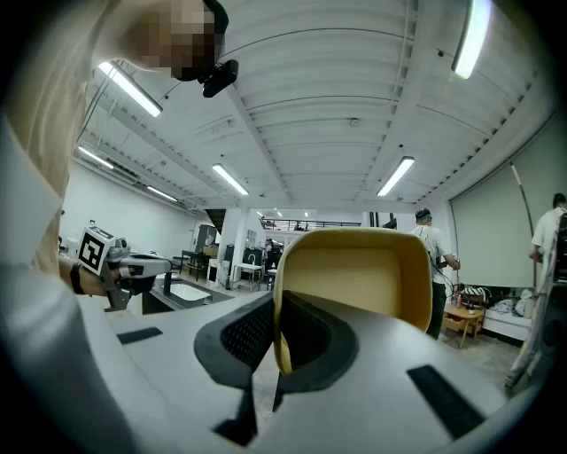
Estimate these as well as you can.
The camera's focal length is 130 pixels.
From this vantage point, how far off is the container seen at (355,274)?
11.9 cm

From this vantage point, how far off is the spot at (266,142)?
198.6 cm

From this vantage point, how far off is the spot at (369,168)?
218.7 cm

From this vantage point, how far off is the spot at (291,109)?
137.3 cm

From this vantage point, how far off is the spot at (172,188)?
368.7 cm

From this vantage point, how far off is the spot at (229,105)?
119.2 cm

